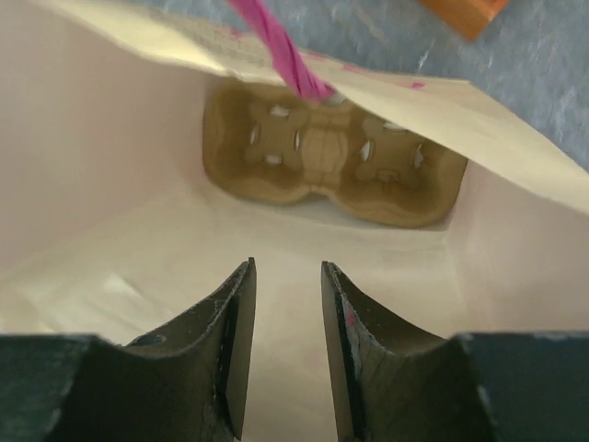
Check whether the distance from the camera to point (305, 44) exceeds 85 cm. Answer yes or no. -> No.
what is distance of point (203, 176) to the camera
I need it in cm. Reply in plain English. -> About 27.0 cm.
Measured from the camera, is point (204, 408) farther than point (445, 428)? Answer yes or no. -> Yes.
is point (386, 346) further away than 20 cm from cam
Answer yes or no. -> No.
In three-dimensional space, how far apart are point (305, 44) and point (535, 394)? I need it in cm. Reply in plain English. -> I get 37.8 cm.
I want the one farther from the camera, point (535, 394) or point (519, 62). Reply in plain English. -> That's point (519, 62).
